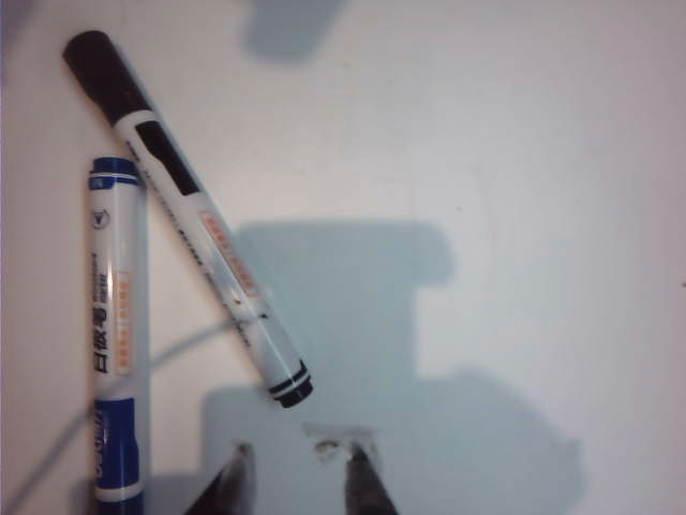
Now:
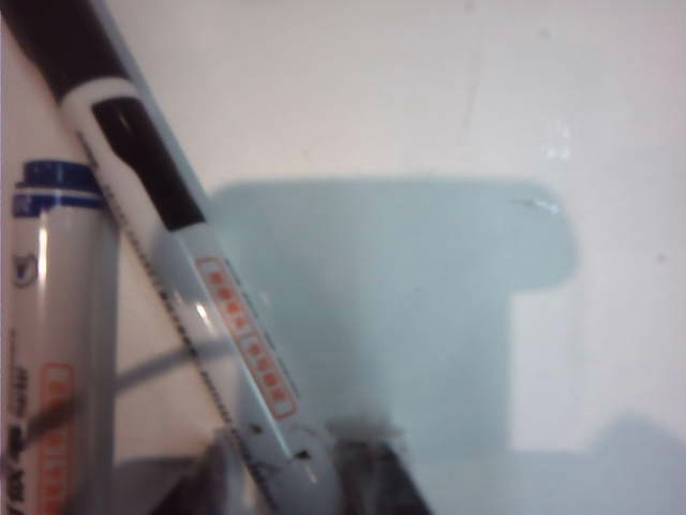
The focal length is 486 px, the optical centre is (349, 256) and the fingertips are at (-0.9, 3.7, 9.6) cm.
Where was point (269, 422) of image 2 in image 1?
[244, 298]
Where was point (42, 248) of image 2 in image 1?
[110, 206]
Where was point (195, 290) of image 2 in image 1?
[199, 228]
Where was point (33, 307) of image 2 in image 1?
[106, 240]
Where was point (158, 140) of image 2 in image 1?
[171, 145]
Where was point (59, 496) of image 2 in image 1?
[126, 345]
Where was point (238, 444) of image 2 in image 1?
[228, 312]
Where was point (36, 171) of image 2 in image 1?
[101, 163]
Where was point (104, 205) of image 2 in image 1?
[141, 182]
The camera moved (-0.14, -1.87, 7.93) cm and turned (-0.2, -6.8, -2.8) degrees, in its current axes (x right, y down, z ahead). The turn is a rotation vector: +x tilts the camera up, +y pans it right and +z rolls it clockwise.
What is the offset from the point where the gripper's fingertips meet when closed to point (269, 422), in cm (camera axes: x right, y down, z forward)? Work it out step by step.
Match in image 1: (244, 298)
Lens distortion: small
Without the rotation = (244, 298) rotated by (0.2, 6.8, 2.8) degrees = (301, 292)
Disparity in y = 292 - 422 = -130 px
Pixels from centre = 292 - 256 = 36 px
Depth = (focal length * move down - pixels from centre * move ahead) / disparity = (486 * (-1.87) - 36 * 7.93) / (-130) = (-908.82 - 285.48) / (-130) = -1194.3 / (-130) = 9.2 cm
Right of the camera = (x - centre x) * depth / focal length = (269 - 349) * 9.2 / 486 = -1.5 cm
Down from the camera = (y - centre y) * depth / focal length = (422 - 256) * 9.2 / 486 = 3.1 cm
From the fingertips = (right, down, depth) - fingertips = (-1.5, 3.1, 9.2) - (-0.9, 3.7, 9.6) = (-0.6, -0.6, -0.4) cm
Between the fingers? yes
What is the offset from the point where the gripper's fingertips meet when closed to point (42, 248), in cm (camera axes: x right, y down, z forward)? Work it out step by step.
Match in image 1: (110, 206)
Lens distortion: small
Without the rotation = (110, 206) rotated by (0.2, 6.8, 2.8) degrees = (180, 197)
Disparity in x = 180 - 42 = 138 px
Pixels from centre = 180 - 349 = -169 px
Depth = (focal length * move right - pixels from centre * move ahead) / disparity = (486 * (-0.14) - (-169) * 7.93) / 138 = (-68.04 - (-1340.17)) / 138 = 1272.13 / 138 = 9.2 cm
Right of the camera = (x - centre x) * depth / focal length = (42 - 349) * 9.2 / 486 = -5.8 cm
Down from the camera = (y - centre y) * depth / focal length = (248 - 256) * 9.2 / 486 = -0.2 cm
From the fingertips = (right, down, depth) - fingertips = (-5.8, -0.2, 9.2) - (-0.9, 3.7, 9.6) = (-4.9, -3.9, -0.4) cm
Between the fingers? no
